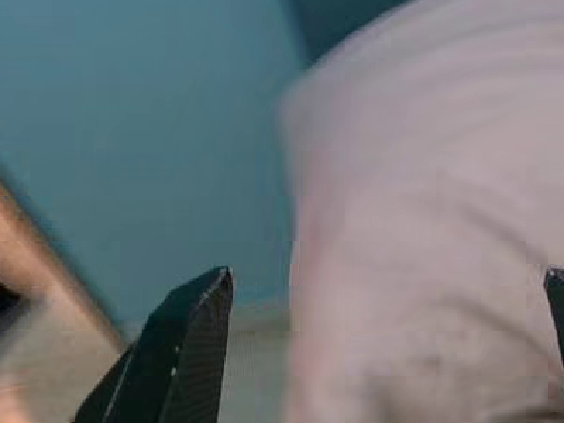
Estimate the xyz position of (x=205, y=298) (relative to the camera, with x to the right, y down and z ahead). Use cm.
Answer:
(-1.3, 1.4, 9.7)

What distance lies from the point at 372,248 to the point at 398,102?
0.077 m

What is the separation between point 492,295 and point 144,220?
27.89 inches

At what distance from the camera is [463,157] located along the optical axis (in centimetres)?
22.3

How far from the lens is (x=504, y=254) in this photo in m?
0.205

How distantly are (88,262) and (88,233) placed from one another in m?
0.054

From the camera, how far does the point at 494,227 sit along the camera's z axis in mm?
208

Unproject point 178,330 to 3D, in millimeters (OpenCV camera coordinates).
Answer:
(-15, 18, 87)

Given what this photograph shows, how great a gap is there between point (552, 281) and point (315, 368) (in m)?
0.129

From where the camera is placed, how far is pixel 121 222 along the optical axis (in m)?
0.861

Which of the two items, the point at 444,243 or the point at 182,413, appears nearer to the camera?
the point at 182,413

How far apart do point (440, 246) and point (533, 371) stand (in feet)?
0.194

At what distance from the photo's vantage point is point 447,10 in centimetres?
31.3

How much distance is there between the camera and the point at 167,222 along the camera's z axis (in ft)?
2.809

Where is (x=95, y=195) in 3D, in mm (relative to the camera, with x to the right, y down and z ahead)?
(-261, -23, 840)

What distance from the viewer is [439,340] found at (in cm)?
20.9

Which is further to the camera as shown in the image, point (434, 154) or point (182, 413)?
point (434, 154)

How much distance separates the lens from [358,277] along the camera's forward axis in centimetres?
22.0

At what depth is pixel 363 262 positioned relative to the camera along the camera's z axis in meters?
0.222

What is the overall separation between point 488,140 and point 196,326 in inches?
6.69

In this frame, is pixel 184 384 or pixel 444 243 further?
pixel 444 243
